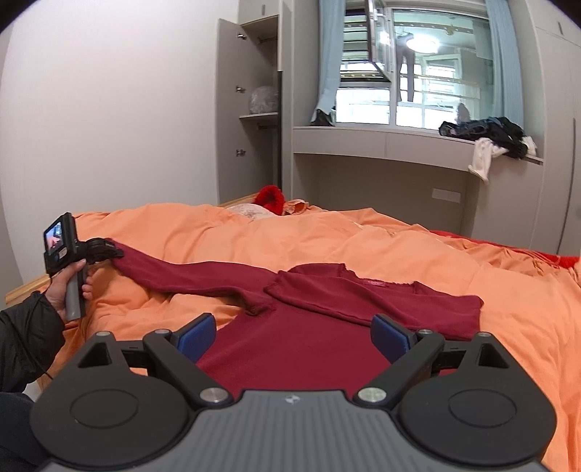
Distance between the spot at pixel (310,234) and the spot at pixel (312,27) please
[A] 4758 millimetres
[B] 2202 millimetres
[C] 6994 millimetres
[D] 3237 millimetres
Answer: B
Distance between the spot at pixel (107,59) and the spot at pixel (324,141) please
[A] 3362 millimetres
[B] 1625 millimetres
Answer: B
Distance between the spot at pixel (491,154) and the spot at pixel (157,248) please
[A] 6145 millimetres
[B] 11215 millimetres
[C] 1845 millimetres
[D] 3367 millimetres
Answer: C
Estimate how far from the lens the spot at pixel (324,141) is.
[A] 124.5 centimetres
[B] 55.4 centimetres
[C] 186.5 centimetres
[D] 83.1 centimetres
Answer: C
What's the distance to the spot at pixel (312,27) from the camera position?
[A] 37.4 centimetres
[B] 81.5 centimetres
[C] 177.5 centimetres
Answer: C
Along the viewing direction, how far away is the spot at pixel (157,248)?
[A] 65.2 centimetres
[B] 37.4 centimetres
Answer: A
